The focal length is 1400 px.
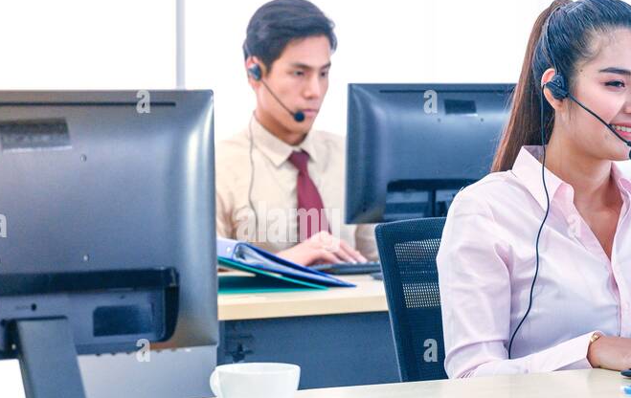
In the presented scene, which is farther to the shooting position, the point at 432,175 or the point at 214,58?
the point at 214,58

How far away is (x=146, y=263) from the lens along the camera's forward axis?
1682mm

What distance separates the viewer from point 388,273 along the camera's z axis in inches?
98.4

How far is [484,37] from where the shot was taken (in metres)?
5.99

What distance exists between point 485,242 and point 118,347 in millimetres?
856

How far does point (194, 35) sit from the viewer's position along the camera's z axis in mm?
5285

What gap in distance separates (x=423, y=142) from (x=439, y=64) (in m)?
2.54

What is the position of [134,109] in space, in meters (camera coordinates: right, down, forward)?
(-0.22, -0.11, 1.68)

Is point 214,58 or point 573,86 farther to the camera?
point 214,58

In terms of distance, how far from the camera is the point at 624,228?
8.04 feet

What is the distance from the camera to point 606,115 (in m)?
2.38

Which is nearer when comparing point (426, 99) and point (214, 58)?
point (426, 99)

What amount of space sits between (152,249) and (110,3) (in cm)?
354

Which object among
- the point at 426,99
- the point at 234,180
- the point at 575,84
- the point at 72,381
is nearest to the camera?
the point at 72,381

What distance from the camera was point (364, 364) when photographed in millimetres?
3192

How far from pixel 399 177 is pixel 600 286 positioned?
1.05 m

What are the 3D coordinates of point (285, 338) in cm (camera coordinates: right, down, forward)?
(-7, 31, 309)

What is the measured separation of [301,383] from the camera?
313 centimetres

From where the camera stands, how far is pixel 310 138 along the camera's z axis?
4180mm

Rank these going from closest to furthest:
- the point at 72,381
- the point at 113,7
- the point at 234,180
the point at 72,381
the point at 234,180
the point at 113,7

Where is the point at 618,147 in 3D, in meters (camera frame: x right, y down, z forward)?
(0.51, -0.09, 2.37)

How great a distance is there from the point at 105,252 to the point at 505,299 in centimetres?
91

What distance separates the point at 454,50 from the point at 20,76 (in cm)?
190
